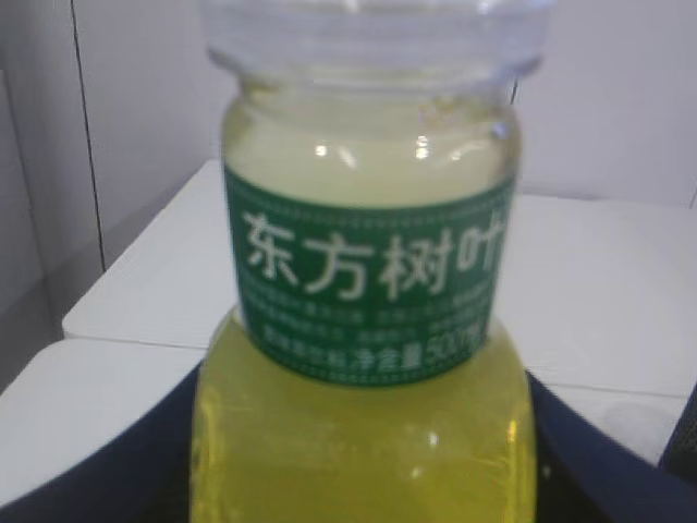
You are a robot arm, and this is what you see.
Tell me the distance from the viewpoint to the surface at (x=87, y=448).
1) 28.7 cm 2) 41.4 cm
2
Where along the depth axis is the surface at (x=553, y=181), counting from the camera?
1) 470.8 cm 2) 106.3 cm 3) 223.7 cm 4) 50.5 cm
2
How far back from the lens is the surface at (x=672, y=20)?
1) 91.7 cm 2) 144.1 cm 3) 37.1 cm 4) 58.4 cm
1
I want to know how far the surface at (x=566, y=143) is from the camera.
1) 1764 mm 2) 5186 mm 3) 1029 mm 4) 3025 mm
3
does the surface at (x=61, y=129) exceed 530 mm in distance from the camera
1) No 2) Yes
2
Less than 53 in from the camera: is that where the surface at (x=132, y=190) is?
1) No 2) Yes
2
